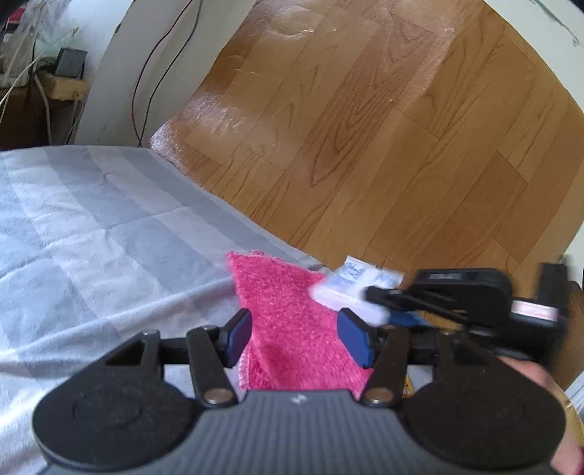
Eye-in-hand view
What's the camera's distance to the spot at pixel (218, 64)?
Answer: 38.3 centimetres
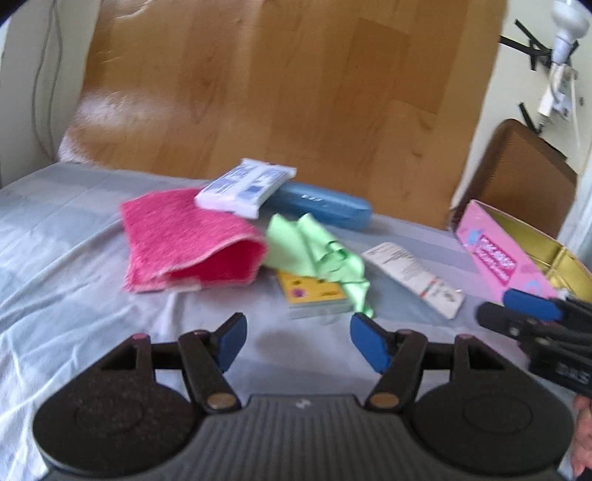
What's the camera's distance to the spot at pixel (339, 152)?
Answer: 40.9 centimetres
